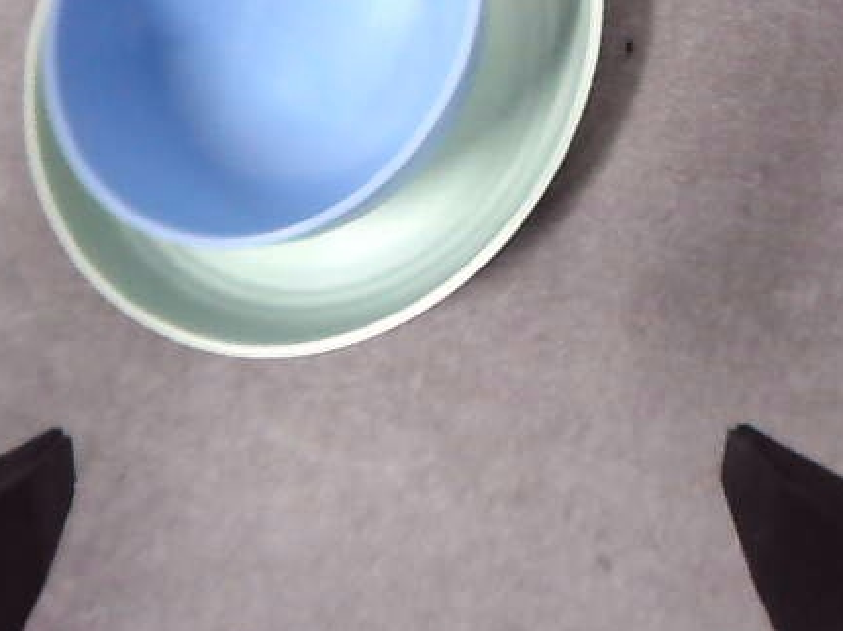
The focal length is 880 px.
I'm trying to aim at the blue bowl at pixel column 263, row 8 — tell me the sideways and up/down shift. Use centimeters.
left 4.8 cm and up 3.7 cm
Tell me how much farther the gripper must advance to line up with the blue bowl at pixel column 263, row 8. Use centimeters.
about 21.5 cm
